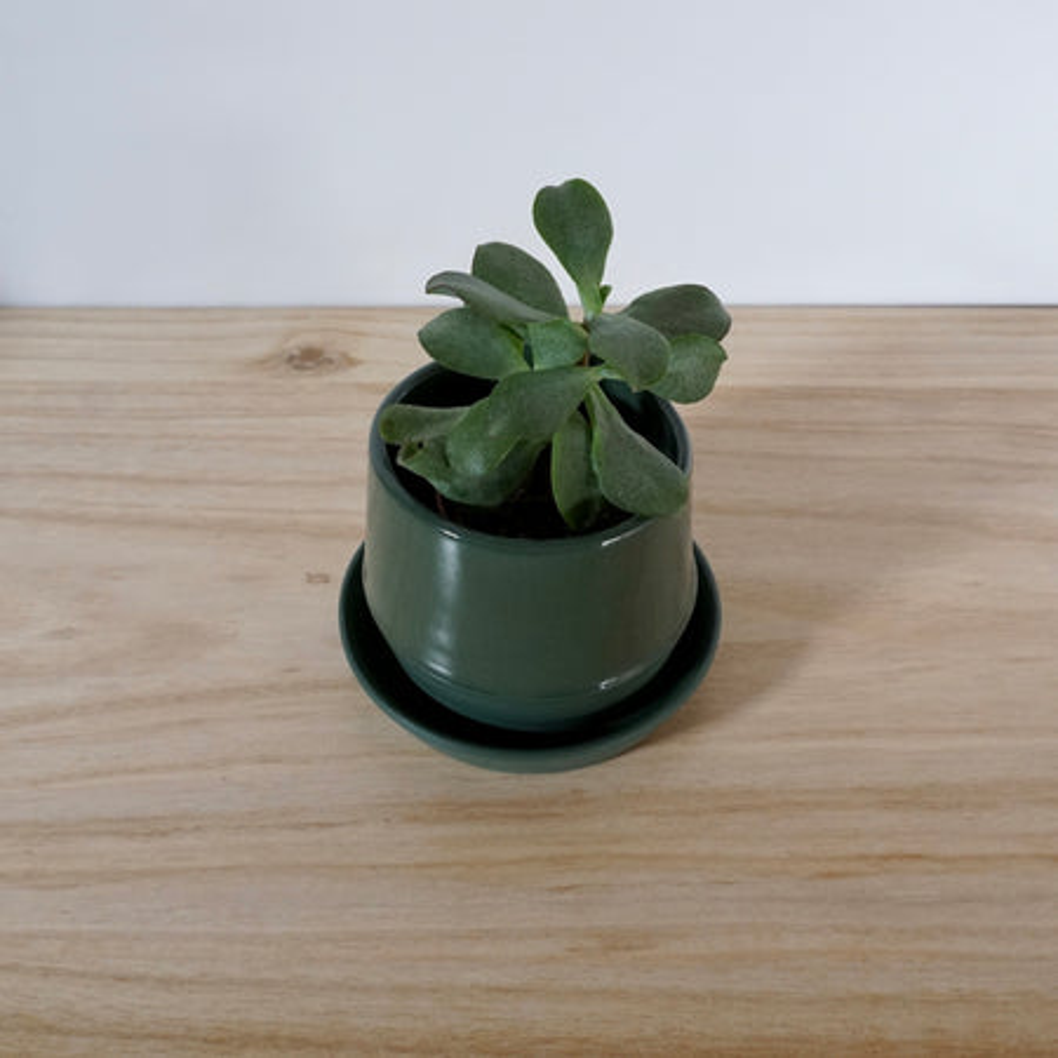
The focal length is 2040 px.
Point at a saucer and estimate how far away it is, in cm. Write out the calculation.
Pixel: (527, 744)
Opposite edges: (358, 678), (692, 692)
Apparent size = √((692 − 358)² + (692 − 678)²) = 334 px
True size ≈ 10.7 cm
Depth = focal length × true size ÷ apparent size = 2040 × 10.7 ÷ 334 = 65.4 cm
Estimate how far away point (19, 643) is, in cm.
70.4
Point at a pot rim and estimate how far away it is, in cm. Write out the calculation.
Pixel: (494, 539)
Opposite edges: (370, 459), (682, 511)
Apparent size = √((682 − 370)² + (511 − 459)²) = 316 px
True size ≈ 9.5 cm
Depth = focal length × true size ÷ apparent size = 2040 × 9.5 ÷ 316 = 61.3 cm
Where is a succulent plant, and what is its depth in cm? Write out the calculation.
Pixel: (558, 372)
Opposite edges: (464, 504), (610, 217)
Apparent size = √((610 − 464)² + (504 − 217)²) = 322 px
True size ≈ 9.4 cm
Depth = focal length × true size ÷ apparent size = 2040 × 9.4 ÷ 322 = 59.6 cm
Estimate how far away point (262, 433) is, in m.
0.785
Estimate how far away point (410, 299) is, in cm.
86.9
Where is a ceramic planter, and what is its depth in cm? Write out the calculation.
Pixel: (527, 610)
Opposite edges: (358, 563), (711, 652)
Apparent size = √((711 − 358)² + (652 − 563)²) = 364 px
True size ≈ 11.0 cm
Depth = focal length × true size ÷ apparent size = 2040 × 11.0 ÷ 364 = 61.6 cm
